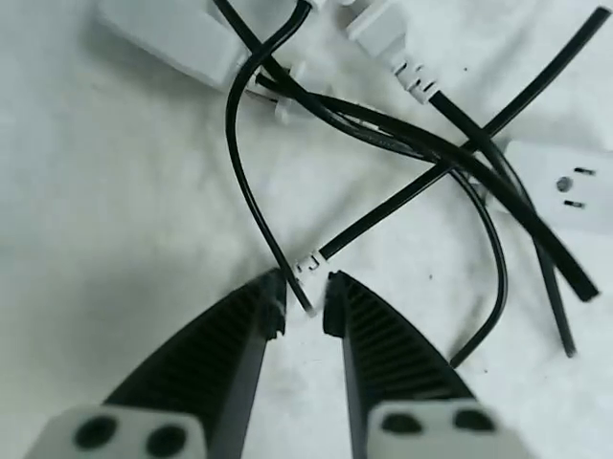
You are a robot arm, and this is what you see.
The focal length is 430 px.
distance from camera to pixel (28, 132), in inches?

7.4

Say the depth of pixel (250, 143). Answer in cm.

17.9

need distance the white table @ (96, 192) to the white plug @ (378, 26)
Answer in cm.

13.5

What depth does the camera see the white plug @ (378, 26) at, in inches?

6.6

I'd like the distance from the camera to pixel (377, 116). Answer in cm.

15.4

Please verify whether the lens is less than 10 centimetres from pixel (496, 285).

no

